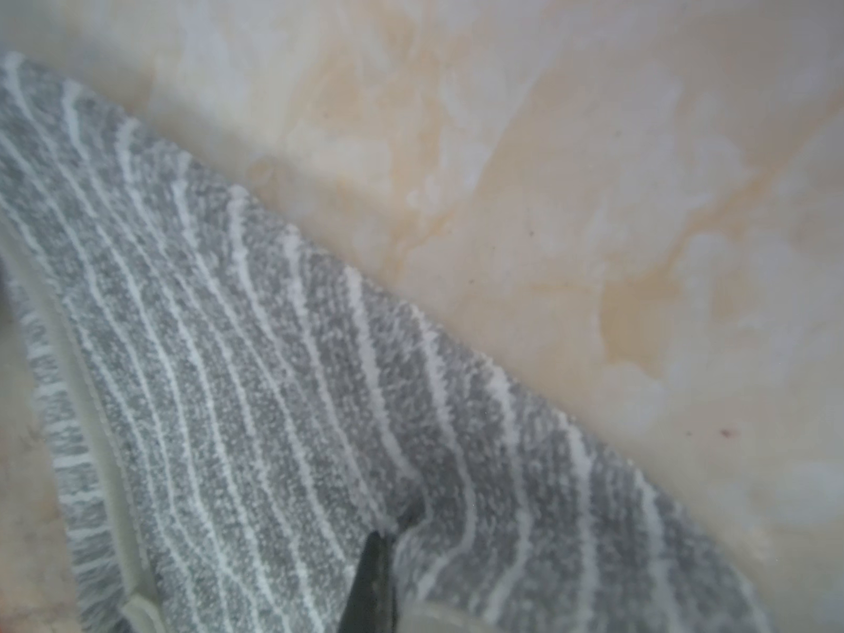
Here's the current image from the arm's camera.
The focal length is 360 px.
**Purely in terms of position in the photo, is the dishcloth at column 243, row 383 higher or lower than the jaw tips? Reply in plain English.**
The dishcloth at column 243, row 383 is higher in the photo.

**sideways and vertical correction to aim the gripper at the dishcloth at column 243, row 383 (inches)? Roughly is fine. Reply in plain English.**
2 inches left and 1 inch up.

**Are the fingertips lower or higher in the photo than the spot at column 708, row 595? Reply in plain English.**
In the photo, the fingertips appear higher than the spot at column 708, row 595.

